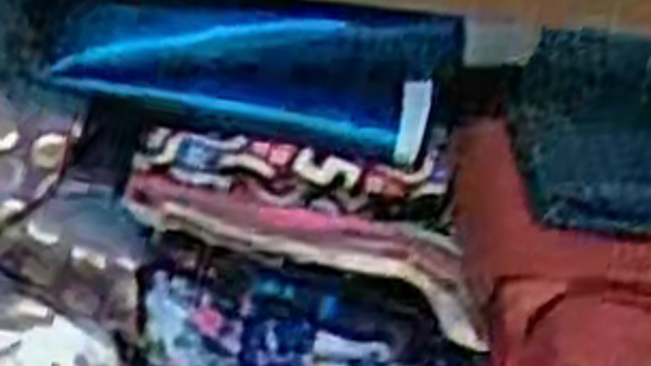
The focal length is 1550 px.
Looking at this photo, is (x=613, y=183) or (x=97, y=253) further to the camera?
(x=613, y=183)

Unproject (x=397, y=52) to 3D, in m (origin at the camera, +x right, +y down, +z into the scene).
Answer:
(0.035, -0.065, 0.791)

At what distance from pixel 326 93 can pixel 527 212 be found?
0.120 m

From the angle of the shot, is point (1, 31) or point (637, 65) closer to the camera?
point (1, 31)

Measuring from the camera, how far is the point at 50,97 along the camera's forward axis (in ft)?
2.462

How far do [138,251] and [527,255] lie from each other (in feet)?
0.619

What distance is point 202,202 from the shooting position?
0.768m

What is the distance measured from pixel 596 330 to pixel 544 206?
0.113 meters

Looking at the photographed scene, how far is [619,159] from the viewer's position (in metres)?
0.866

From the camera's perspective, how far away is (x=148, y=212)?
2.498 feet

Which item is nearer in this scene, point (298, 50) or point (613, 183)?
point (298, 50)

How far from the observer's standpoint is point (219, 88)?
774mm

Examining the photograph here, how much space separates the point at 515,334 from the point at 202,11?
0.218 meters

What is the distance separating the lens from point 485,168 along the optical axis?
80.7 centimetres

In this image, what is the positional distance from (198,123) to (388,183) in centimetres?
9.9

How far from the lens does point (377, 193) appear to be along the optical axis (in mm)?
776

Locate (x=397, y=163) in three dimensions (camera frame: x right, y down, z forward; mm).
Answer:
(35, -9, 777)

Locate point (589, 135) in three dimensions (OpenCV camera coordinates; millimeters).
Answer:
(139, -24, 843)

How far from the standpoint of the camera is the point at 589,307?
2.445 feet

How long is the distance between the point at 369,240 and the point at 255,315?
0.069 metres

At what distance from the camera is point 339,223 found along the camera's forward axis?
77.6cm
